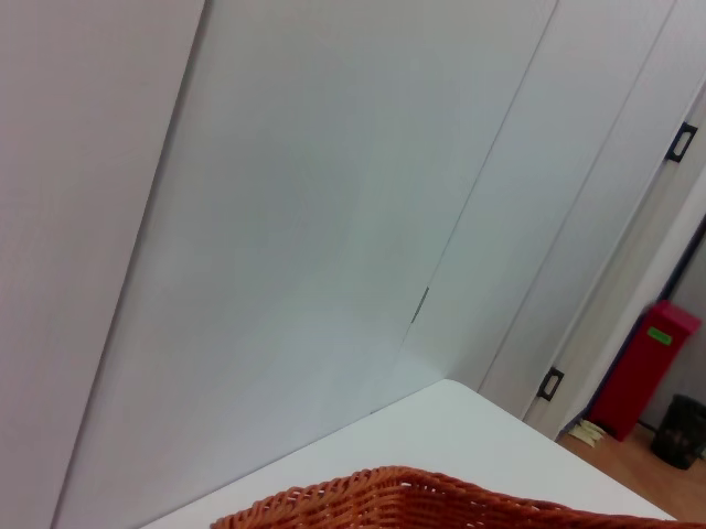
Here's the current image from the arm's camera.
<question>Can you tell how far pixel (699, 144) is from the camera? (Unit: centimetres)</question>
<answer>205.8 cm, roughly.</answer>
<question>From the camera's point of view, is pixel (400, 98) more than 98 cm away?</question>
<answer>No.</answer>
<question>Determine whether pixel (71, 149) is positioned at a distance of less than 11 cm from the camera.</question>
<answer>No.</answer>
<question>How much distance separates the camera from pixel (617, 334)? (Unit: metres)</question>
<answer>It's about 2.315 m away.</answer>
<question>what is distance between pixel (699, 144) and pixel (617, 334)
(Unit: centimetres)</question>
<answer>Looks like 67.1 cm.</answer>
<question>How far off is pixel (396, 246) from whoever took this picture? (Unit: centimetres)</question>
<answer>It's about 56.7 cm away.</answer>
